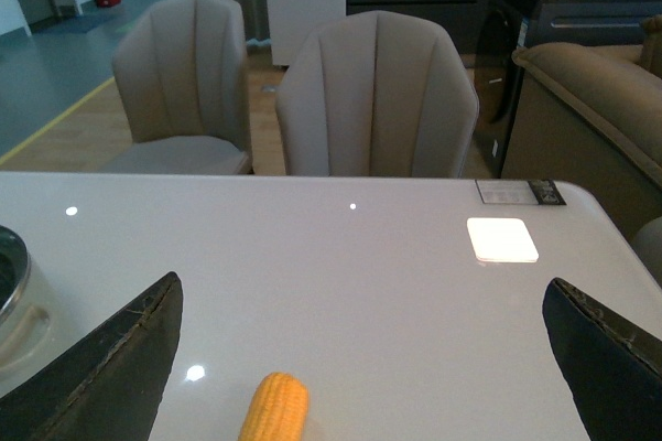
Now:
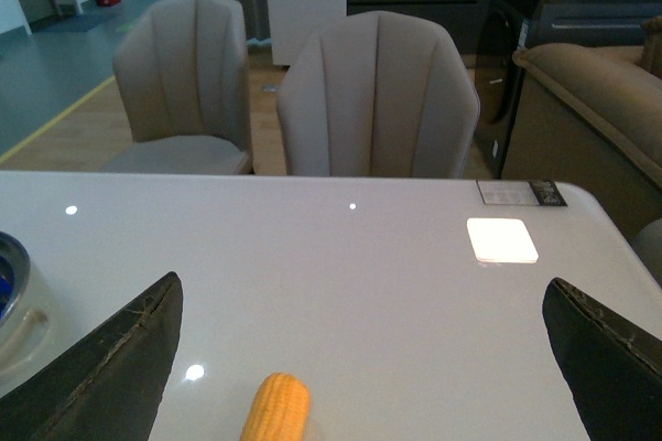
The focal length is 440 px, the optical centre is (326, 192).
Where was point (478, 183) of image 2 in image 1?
[477, 182]
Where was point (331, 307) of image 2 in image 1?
[329, 306]
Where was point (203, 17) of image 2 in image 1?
[202, 17]
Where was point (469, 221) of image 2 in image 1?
[469, 220]
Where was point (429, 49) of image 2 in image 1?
[428, 48]
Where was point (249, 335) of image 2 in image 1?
[248, 335]
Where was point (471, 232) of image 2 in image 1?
[471, 231]
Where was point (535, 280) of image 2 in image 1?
[536, 280]
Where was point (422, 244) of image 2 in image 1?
[421, 243]
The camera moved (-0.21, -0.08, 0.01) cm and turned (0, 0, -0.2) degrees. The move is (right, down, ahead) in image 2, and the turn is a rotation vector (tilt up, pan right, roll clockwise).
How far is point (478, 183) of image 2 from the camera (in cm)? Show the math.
Same point in image 1: (477, 182)
Lens distortion: small
Without the rotation = (477, 182) rotated by (0, 0, 0.2) degrees = (477, 183)
Shift in x = 477 - 478 = -1 px, too small to triangulate
Estimated depth ~ 79.3 cm
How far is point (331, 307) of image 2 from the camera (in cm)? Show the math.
Same point in image 1: (329, 306)
Lens distortion: small
Without the rotation = (329, 306) rotated by (0, 0, 0.2) degrees = (329, 306)
Shift in x = 329 - 331 = -2 px, too small to triangulate
Estimated depth ~ 55.4 cm
